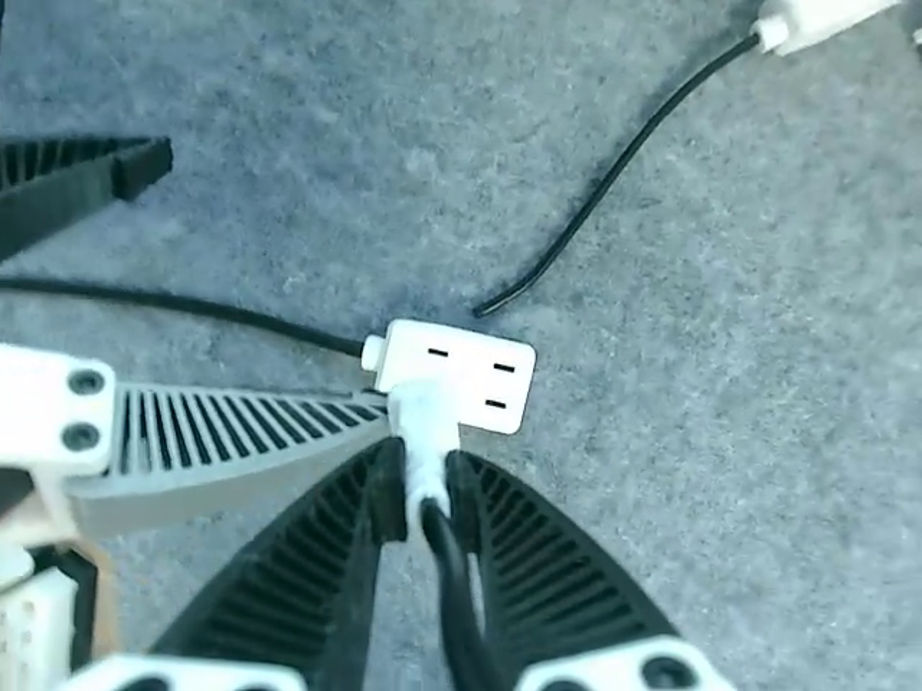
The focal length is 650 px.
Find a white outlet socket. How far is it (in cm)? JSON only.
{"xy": [468, 372], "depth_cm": 22.0}
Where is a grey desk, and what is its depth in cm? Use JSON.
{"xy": [721, 475], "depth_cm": 23.6}
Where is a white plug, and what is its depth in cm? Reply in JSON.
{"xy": [415, 432], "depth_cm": 14.1}
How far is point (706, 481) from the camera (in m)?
0.236
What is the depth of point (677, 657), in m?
0.077
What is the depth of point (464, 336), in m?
0.220
